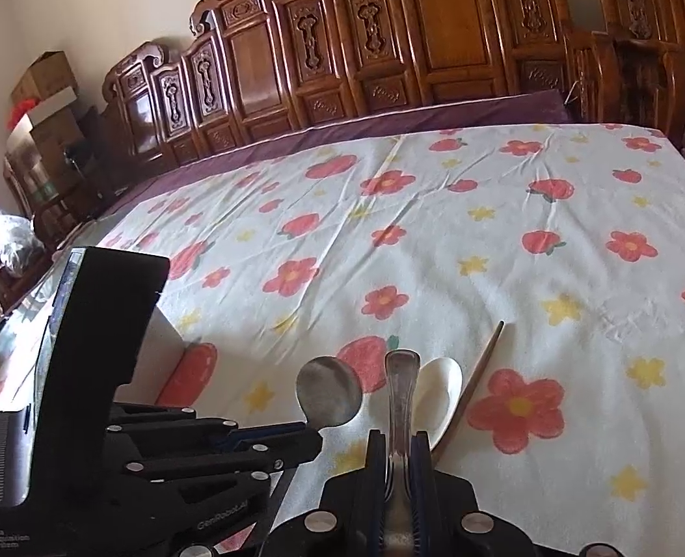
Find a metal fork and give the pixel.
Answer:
(401,392)

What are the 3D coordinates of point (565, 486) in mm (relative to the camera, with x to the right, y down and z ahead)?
(108, 99, 154)

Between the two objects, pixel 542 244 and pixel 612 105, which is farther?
pixel 612 105

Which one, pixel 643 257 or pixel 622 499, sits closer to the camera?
pixel 622 499

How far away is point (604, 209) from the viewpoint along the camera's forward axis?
31.3 centimetres

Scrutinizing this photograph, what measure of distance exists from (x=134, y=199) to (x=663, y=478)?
1825 millimetres

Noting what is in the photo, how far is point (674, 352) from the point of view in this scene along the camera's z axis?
0.600ft

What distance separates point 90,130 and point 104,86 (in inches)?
10.61

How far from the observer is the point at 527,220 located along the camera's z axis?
1.091ft

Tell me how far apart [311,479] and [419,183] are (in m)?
0.348

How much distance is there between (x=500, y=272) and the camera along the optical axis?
0.954 feet

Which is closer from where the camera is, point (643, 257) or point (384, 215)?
point (643, 257)

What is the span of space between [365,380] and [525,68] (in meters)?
1.105

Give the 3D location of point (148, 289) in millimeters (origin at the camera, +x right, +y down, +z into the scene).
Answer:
(-58, 1, 109)

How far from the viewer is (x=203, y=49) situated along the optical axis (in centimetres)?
136.2

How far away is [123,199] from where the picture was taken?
1.644m

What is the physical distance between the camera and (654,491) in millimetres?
130

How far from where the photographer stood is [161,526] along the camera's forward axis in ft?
0.317
